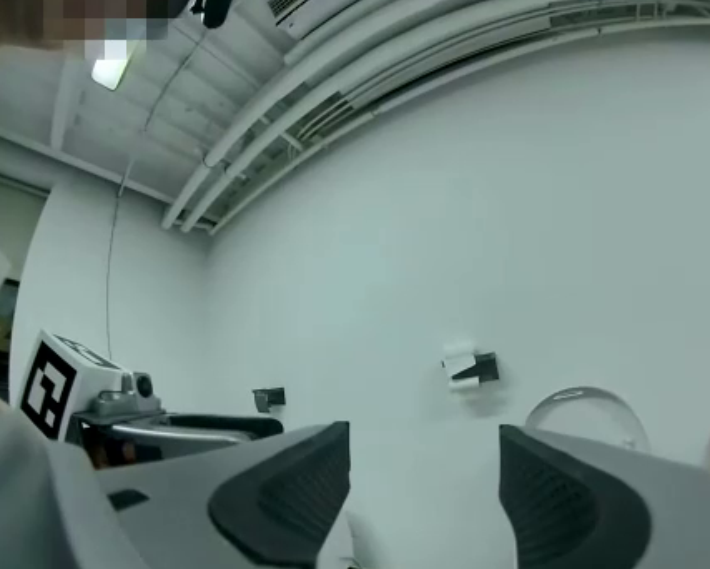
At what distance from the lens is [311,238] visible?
4.958 feet

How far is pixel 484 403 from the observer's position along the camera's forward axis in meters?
0.73

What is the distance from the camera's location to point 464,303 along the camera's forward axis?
33.92 inches

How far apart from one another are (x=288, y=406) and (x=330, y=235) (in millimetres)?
977

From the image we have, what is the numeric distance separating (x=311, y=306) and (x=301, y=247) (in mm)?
396

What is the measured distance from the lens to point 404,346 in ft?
3.21

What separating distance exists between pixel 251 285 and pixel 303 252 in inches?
22.18

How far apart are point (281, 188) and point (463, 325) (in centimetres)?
166.3

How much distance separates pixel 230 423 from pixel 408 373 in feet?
2.77

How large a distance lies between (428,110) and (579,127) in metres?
0.80

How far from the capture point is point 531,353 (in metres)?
0.67

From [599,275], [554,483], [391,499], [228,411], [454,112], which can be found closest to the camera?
[554,483]

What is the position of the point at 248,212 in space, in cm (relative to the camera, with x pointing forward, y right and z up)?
(216.1, -92.7, 61.7)

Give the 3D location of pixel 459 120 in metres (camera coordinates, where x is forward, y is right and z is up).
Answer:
(1.071, 0.480, 0.841)

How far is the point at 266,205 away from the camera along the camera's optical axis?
1.98m

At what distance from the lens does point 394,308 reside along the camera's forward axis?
3.438 ft

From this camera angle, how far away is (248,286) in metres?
1.86

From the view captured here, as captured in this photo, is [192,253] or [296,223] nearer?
[296,223]

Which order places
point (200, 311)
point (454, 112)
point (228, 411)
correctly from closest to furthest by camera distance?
point (454, 112) → point (228, 411) → point (200, 311)

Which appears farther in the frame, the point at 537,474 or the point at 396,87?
the point at 396,87

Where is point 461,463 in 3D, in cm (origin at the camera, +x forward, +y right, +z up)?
(72.2, 35.4, -65.5)

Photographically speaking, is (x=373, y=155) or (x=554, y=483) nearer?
(x=554, y=483)

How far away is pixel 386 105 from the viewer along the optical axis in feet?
4.27
